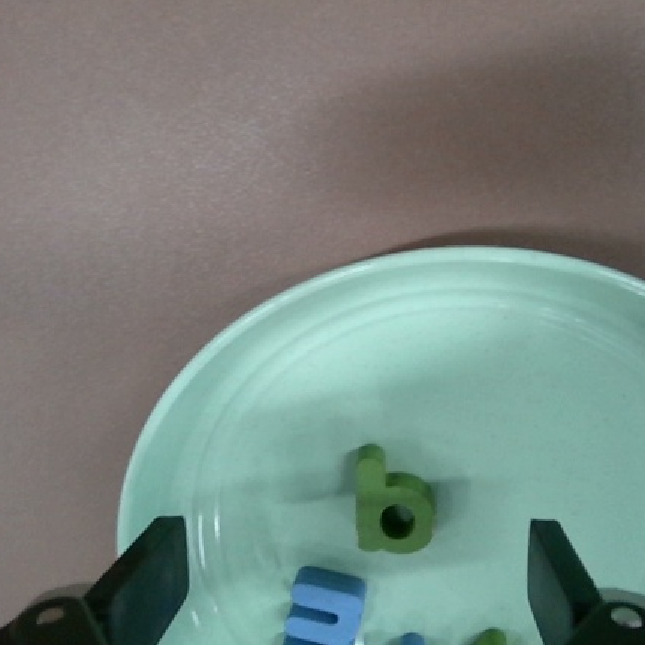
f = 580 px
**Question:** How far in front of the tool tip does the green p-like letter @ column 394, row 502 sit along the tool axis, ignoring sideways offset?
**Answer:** 0.008 metres

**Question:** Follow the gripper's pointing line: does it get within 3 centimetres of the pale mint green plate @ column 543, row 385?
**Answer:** Nope

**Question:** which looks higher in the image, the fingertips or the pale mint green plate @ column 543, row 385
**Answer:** The pale mint green plate @ column 543, row 385

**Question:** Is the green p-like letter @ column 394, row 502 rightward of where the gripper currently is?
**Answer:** Yep

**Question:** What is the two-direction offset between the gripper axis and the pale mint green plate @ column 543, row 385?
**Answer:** Right 0.053 metres; up 0.047 metres

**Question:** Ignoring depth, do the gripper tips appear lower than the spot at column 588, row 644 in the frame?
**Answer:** Nope

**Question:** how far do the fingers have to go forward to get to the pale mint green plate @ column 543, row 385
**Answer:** 0.006 metres

